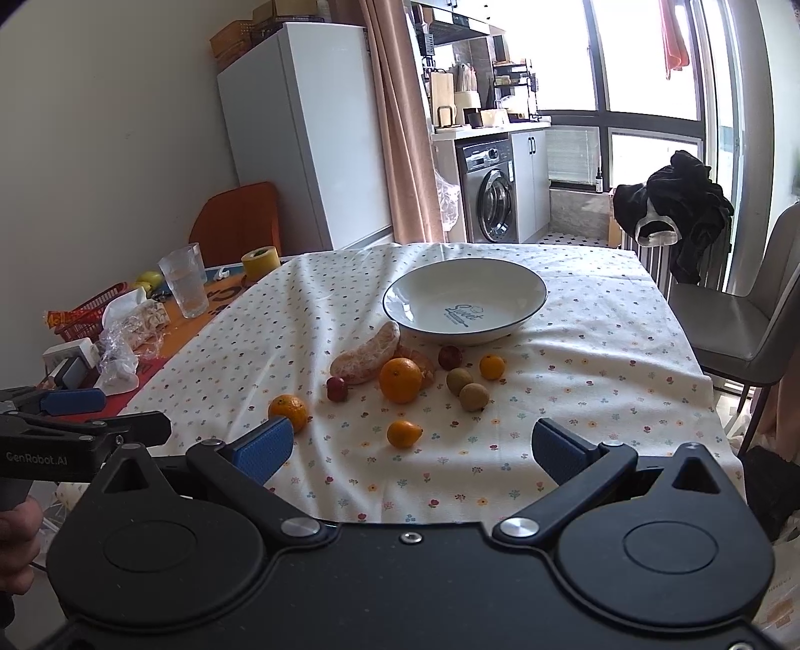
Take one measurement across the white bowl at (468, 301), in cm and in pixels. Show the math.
Real size ≈ 20.4 cm
Opposite edges: (383, 304), (545, 299)
Size in pixels = √((545 − 383)² + (304 − 299)²) = 162 px
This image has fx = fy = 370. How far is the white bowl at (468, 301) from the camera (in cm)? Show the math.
Depth = focal length × real size / size in pixels = 370 × 20.4 / 162 = 46.6 cm
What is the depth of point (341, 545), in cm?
5.2
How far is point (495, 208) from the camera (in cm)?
208.5
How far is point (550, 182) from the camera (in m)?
2.728
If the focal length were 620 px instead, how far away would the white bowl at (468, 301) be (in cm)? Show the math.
Depth = focal length × real size / size in pixels = 620 × 20.4 / 162 = 78.1 cm
